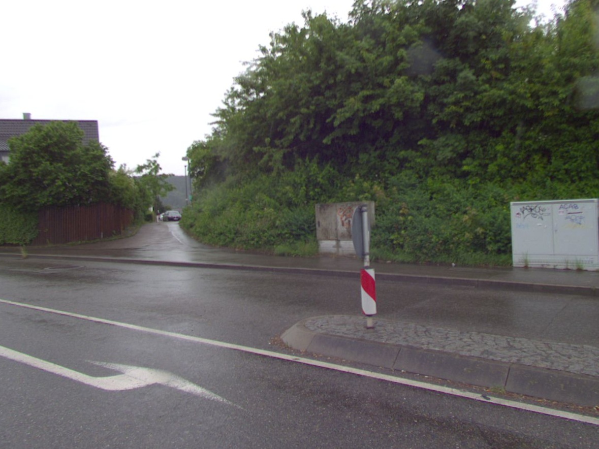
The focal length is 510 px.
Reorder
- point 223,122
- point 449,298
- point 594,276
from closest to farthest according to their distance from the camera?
point 594,276 → point 449,298 → point 223,122

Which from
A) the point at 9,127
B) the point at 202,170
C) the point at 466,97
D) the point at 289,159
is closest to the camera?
the point at 466,97

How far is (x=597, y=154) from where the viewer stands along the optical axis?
14.4 meters

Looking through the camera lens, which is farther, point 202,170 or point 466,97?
point 202,170

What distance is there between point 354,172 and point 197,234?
8.08 meters

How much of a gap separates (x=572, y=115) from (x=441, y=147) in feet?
12.0

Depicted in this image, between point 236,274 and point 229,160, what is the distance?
19243 mm

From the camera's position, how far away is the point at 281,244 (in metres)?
16.3

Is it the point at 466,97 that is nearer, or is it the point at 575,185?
the point at 575,185

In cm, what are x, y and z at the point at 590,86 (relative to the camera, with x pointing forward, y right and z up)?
(1328, 758, 350)

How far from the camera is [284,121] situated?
64.4ft

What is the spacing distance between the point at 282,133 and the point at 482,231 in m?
10.5

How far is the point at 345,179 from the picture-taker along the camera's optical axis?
1795cm

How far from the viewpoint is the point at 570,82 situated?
14.2 meters

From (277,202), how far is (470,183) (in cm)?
636

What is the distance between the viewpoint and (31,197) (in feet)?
71.8

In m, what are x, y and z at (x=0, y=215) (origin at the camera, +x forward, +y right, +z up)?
(23.03, -13.74, 0.43)

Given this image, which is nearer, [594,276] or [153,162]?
[594,276]

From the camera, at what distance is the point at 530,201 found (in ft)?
39.3

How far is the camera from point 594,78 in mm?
13282

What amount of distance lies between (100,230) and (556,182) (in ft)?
62.1

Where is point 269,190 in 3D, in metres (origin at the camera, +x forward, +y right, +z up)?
(18.81, -1.13, 1.22)

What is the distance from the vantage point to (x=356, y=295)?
49.1 ft
